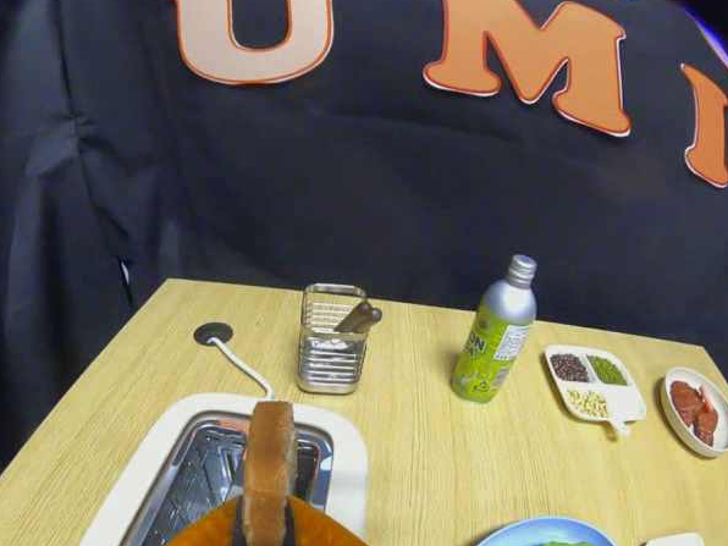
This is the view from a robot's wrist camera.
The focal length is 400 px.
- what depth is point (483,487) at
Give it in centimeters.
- 33.4 cm
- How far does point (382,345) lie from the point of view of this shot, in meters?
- 0.537 m
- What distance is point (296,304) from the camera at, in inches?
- 23.6 in
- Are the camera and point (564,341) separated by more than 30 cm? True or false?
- true
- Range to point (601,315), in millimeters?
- 711 mm
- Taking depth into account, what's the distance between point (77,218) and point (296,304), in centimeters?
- 47.9 cm
